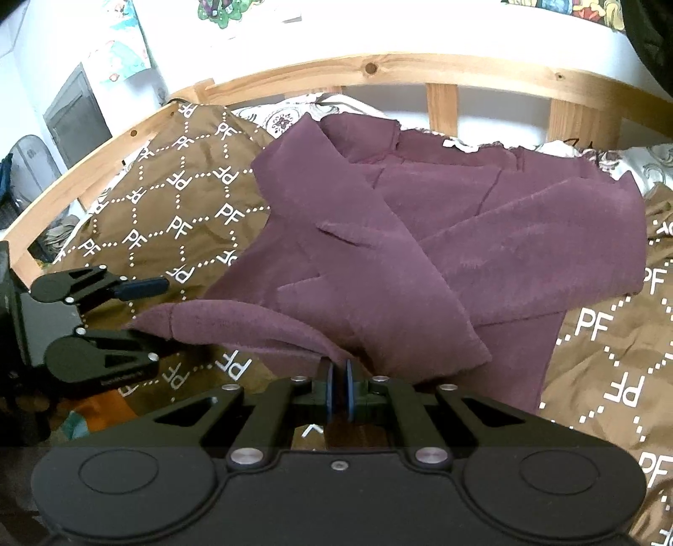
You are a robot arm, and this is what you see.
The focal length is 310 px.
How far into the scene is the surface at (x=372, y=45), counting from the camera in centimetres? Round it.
41 centimetres
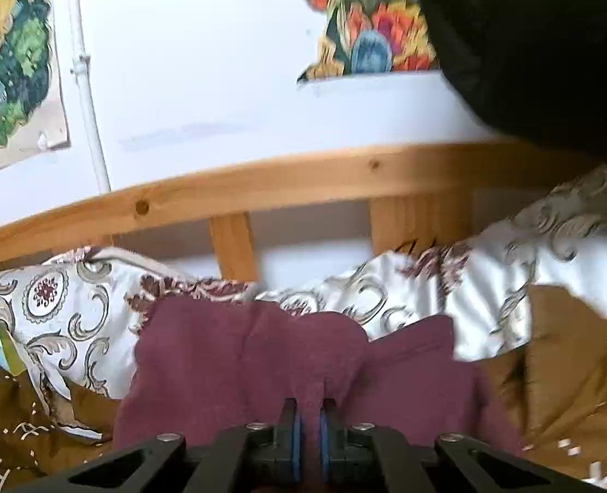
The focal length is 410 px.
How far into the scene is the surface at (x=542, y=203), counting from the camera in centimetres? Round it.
35 centimetres
